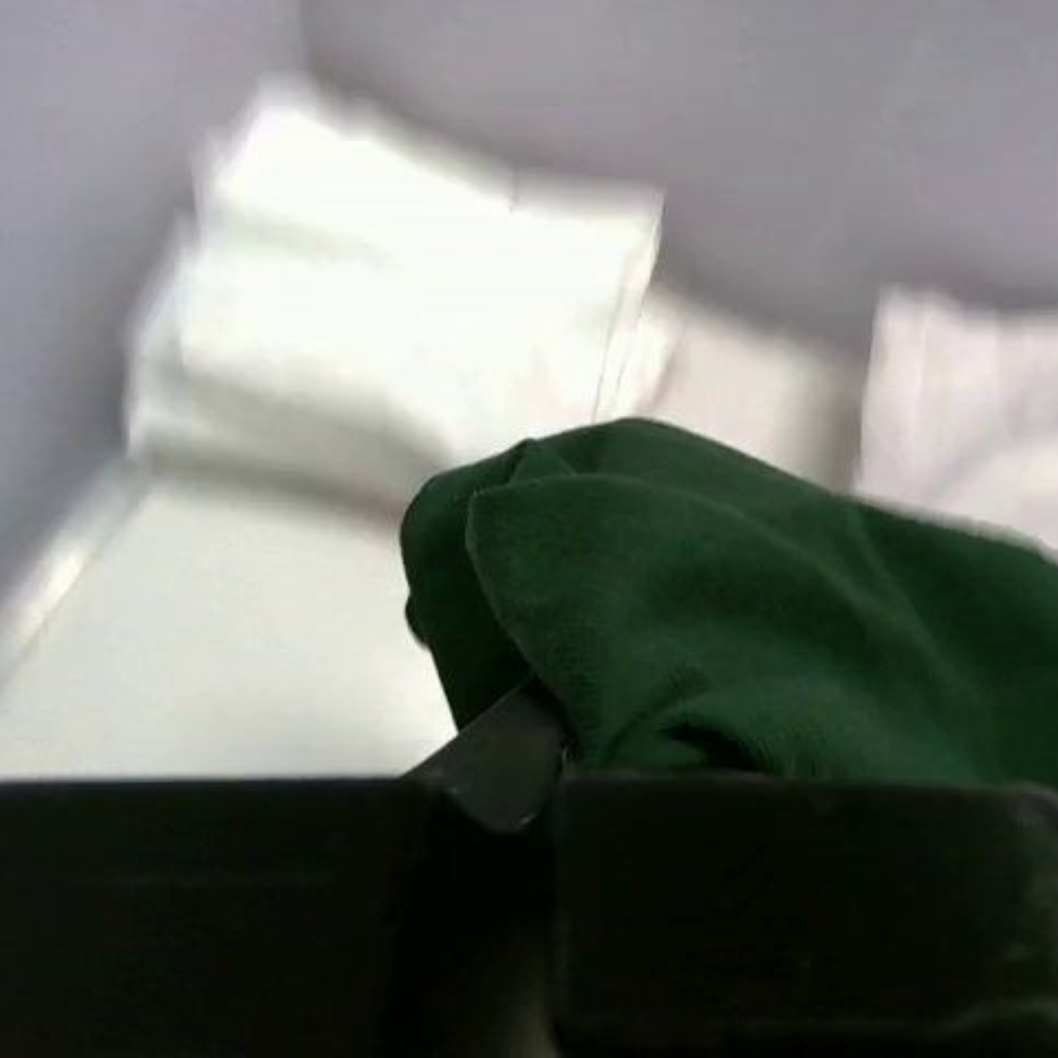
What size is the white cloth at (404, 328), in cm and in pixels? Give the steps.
Physical size: about 27.9 cm
Edges: (168, 256), (646, 403)
Apparent size = sqrt((646 - 168)^2 + (403 - 256)^2) = 500 px
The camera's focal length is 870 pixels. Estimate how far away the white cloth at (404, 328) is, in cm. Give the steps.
Distance = focal length * physical size / apparent size = 870 * 27.9 / 500 = 48.5 cm
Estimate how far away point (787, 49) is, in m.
0.49
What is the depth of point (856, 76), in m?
0.48
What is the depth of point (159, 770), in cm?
44.5
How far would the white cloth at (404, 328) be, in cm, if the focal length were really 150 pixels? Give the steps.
Distance = focal length * physical size / apparent size = 150 * 27.9 / 500 = 8.4 cm
